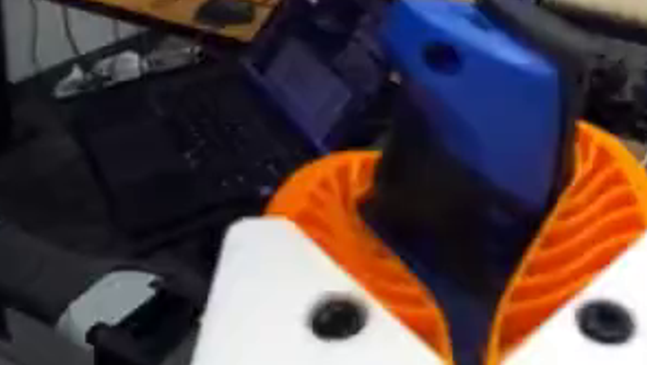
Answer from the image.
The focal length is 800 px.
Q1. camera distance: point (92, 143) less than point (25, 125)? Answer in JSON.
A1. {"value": true}

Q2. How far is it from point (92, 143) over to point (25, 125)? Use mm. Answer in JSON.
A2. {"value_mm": 2036}

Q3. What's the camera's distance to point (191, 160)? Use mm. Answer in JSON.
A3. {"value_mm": 976}

